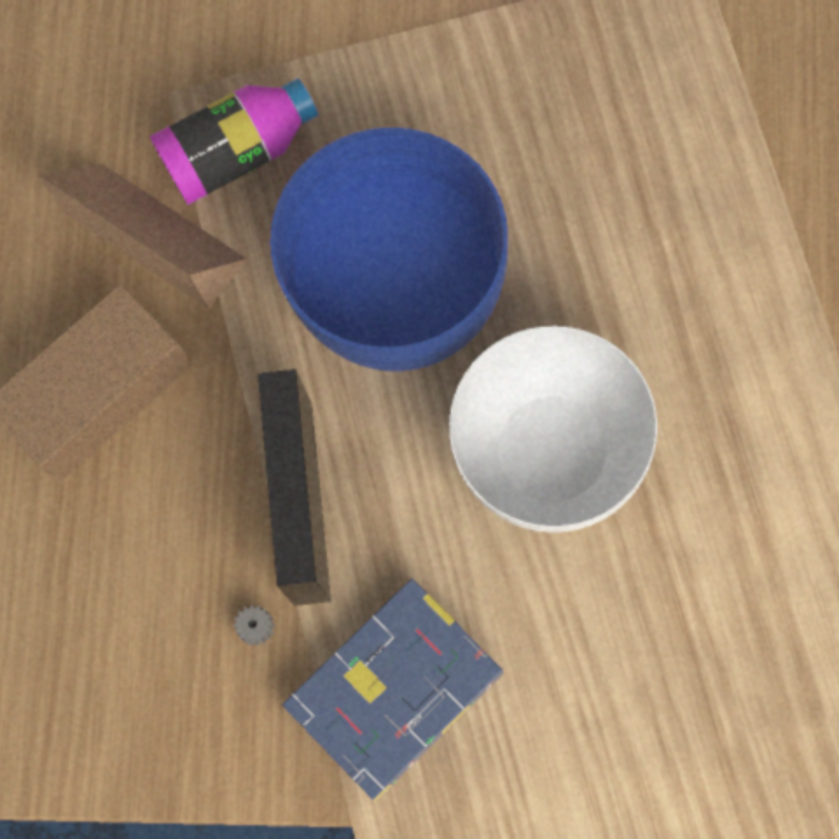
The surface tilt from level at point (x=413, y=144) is 88 deg.
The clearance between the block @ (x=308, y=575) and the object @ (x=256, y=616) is 16 mm.
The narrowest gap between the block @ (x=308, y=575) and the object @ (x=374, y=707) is 31 mm.
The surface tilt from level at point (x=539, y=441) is 0 deg.
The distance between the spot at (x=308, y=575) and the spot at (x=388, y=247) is 262 mm.
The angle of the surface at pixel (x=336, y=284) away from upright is 90 deg.
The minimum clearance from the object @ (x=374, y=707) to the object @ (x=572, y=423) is 68 mm.
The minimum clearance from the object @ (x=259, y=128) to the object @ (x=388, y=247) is 35 mm.
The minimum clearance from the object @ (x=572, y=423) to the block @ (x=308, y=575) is 93 mm.
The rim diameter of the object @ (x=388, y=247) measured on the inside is 153 mm.
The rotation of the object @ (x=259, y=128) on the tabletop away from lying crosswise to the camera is 30 deg.
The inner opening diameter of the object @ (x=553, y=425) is 133 mm.
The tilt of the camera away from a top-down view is 15 deg.
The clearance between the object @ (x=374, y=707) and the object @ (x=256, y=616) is 41 mm.
